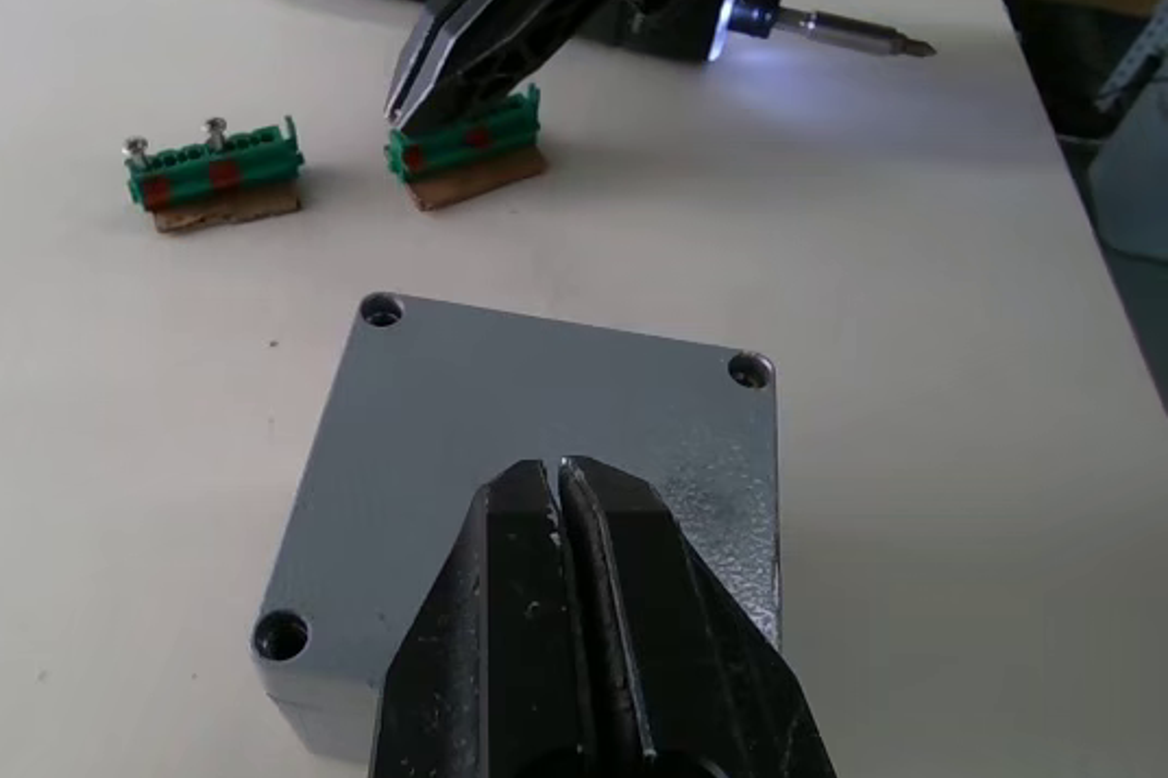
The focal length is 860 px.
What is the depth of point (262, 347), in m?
0.223
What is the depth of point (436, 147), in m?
0.247
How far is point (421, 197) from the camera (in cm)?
24.9
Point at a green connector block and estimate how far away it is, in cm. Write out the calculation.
Position in the image: (506, 127)
Edge pixels: (389, 162), (536, 114)
Apparent size = √((536 - 389)² + (162 - 114)²) = 155 px
Real size ≈ 4.6 cm
Distance from the camera = focal length × real size / apparent size = 860 × 4.6 / 155 = 25.5 cm
